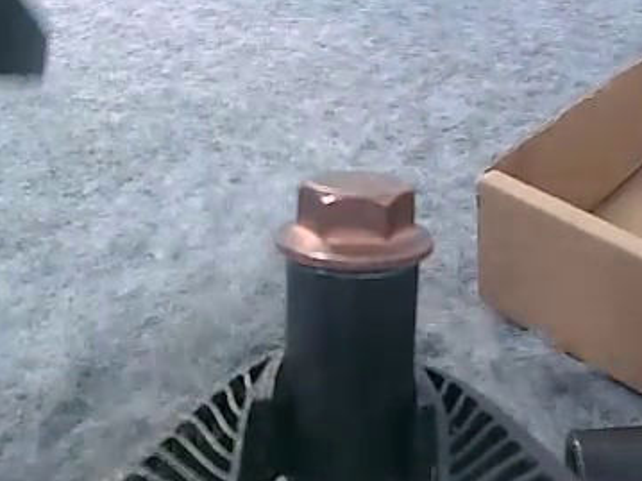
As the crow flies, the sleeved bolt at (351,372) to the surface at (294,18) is 306 millimetres.
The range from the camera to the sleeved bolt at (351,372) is 110 millimetres.
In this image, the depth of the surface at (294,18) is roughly 388 millimetres.
